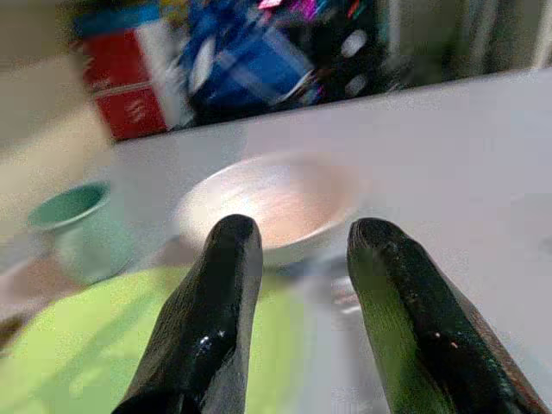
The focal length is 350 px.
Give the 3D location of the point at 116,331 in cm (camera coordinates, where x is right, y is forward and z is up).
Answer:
(-13.0, 28.1, -10.4)

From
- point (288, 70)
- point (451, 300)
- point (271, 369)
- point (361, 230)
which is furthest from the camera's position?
point (288, 70)

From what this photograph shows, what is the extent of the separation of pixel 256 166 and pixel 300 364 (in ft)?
0.706

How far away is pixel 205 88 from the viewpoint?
780mm

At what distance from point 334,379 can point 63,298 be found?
0.814 ft

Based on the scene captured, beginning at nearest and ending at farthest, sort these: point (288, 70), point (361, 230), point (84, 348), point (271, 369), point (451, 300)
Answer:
point (451, 300) < point (361, 230) < point (271, 369) < point (84, 348) < point (288, 70)

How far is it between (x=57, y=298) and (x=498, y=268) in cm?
39.7

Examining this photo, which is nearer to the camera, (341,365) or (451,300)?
(451,300)

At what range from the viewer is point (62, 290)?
13.59 inches

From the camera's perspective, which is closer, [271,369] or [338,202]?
[271,369]

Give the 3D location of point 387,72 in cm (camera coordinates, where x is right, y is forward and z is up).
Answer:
(29.0, 91.2, 33.9)

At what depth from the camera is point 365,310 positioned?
9.3cm

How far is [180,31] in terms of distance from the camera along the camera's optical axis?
2.893ft

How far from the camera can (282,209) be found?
1.217 ft

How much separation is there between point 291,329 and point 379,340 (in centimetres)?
18.3

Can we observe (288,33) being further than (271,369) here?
Yes

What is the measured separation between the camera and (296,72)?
0.799 m

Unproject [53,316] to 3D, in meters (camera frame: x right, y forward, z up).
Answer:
(-0.191, 0.299, -0.098)

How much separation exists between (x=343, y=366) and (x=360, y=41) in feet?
2.893

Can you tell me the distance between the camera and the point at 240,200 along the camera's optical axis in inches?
14.93

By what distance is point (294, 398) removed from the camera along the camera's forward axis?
0.722ft

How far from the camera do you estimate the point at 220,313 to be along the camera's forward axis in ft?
0.199

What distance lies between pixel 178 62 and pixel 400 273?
2.736 feet
